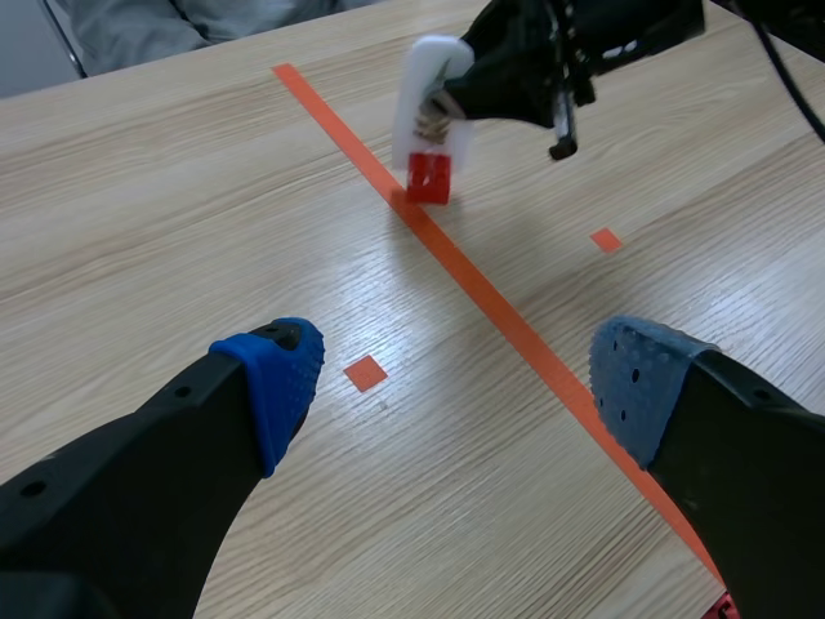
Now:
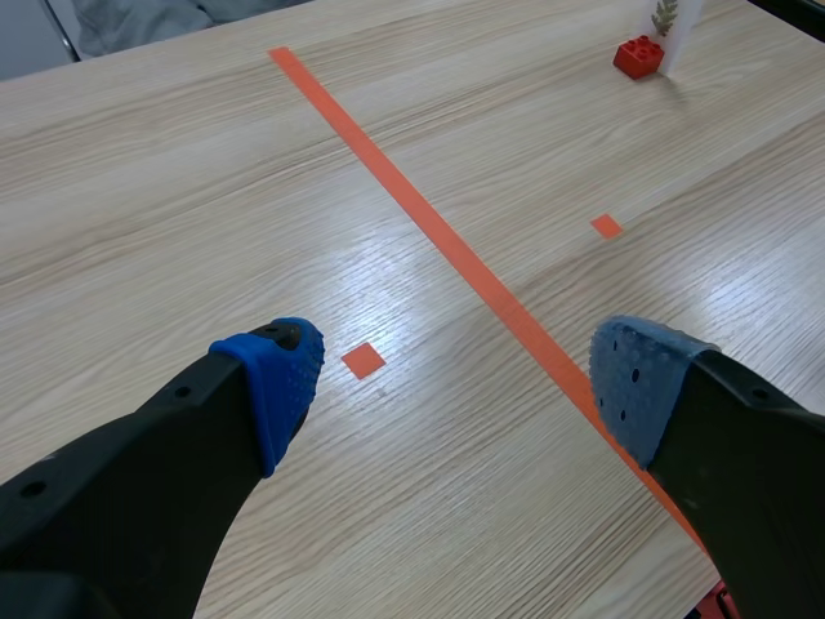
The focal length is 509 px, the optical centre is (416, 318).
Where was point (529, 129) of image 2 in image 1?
[528, 144]
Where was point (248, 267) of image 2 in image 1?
[250, 280]
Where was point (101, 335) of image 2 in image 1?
[104, 348]
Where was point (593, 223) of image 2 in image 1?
[593, 237]
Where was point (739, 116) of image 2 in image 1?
[736, 132]
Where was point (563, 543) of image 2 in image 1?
[565, 557]
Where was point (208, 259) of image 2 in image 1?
[211, 273]
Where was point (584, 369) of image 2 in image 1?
[585, 382]
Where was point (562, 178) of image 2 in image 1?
[562, 193]
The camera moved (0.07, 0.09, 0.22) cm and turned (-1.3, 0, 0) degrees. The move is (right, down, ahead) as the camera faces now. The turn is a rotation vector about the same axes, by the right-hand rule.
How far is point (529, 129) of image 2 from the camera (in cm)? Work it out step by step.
Match in image 1: (528, 144)
Lens distortion: small
Without the rotation = (528, 144) rotated by (1.3, 0, 0) degrees = (529, 131)
Parallax in y = 131 - 129 = 2 px, too small to triangulate
Estimated depth ≈ 42.9 cm
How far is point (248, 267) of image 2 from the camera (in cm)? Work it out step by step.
Match in image 1: (250, 280)
Lens distortion: small
Without the rotation = (250, 280) rotated by (1.3, 0, 0) degrees = (250, 268)
Parallax in x = 250 - 248 = 2 px, too small to triangulate
Estimated depth ≈ 34.4 cm
